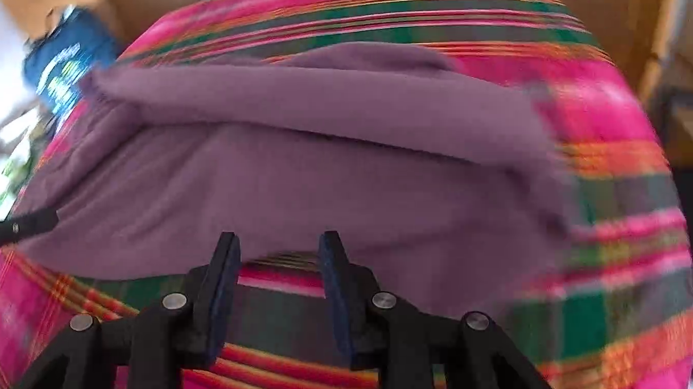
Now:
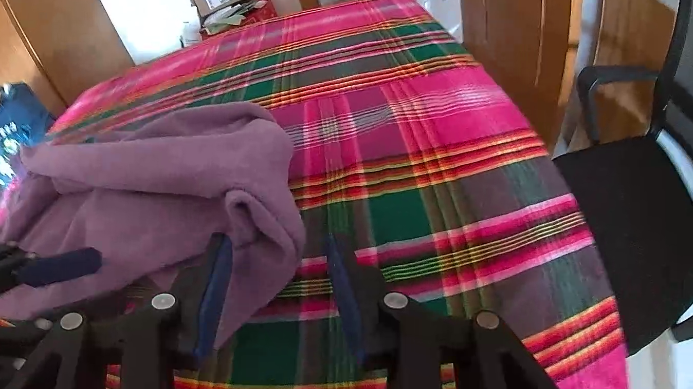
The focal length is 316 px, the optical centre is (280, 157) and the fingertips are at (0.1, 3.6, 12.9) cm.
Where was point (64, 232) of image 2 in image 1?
[169, 174]
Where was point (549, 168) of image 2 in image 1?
[671, 184]
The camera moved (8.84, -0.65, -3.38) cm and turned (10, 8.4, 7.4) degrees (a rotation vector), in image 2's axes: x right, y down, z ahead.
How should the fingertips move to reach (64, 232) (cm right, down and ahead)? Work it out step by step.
Match in image 1: (169, 174)
Lens distortion: too large to triangulate
Depth ≈ 26.0 cm
Right of the camera ≈ -22.0 cm
Down from the camera ≈ 7.6 cm
Offset = (right, down, depth) − fingertips = (-22.0, 7.6, 26.0) − (0.1, 3.6, 12.9) = (-22.1, 4.0, 13.1) cm
If I closed now, would that point be between the fingertips? no
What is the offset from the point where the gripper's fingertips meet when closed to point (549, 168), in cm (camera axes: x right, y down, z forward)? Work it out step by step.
Match in image 1: (671, 184)
Lens distortion: too large to triangulate
Depth ≈ 15.8 cm
Right of the camera ≈ 18.5 cm
Down from the camera ≈ 0.7 cm
Offset = (right, down, depth) − fingertips = (18.5, 0.7, 15.8) − (0.1, 3.6, 12.9) = (18.4, -2.9, 2.9) cm
If I closed now, would that point be between the fingertips? no
